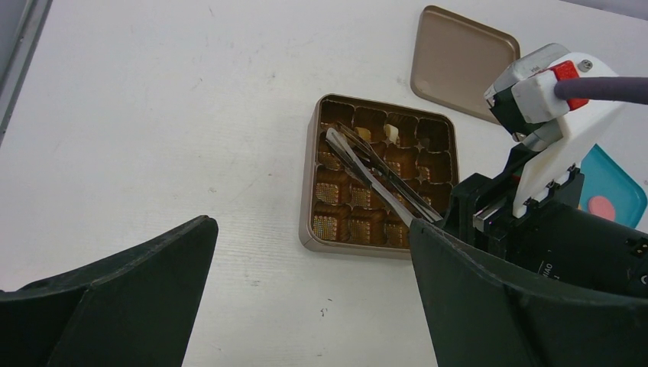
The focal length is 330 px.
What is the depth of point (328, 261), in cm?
39.6
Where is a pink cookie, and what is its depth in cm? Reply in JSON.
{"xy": [599, 206], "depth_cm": 50.1}
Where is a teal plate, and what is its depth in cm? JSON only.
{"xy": [610, 183], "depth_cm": 52.9}
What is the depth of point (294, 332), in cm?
36.3
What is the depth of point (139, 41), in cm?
43.0
